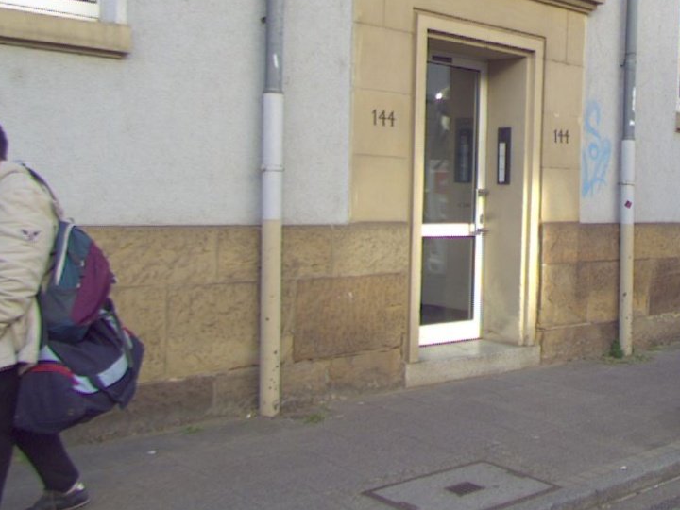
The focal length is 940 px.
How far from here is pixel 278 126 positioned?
5.59 meters

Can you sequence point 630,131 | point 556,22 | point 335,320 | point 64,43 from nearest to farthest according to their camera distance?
point 64,43 < point 335,320 < point 556,22 < point 630,131

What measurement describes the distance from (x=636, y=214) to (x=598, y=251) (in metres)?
0.70

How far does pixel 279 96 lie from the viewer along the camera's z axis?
18.3ft

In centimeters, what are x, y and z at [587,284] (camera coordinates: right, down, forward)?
(205, 25, 759)

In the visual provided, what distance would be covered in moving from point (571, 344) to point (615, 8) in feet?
9.13

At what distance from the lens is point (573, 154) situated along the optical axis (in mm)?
7422

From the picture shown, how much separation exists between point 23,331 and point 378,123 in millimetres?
3054

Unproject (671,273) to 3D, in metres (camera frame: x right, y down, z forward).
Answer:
(3.05, 0.18, 8.33)

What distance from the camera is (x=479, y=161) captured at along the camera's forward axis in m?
7.37

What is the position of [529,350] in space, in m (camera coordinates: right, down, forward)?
(1.47, 0.72, 7.16)

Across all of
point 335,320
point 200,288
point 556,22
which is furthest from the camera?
point 556,22

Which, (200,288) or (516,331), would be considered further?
(516,331)

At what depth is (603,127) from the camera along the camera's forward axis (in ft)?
25.2

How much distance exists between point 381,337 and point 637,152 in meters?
3.20

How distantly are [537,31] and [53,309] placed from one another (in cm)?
459

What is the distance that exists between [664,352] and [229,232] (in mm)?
4224

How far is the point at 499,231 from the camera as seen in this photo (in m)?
7.40

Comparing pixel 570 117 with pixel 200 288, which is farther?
pixel 570 117

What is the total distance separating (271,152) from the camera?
220 inches

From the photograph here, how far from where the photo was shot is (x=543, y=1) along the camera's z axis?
278 inches

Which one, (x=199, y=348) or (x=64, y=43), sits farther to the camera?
(x=199, y=348)

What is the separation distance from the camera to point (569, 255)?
7.40m
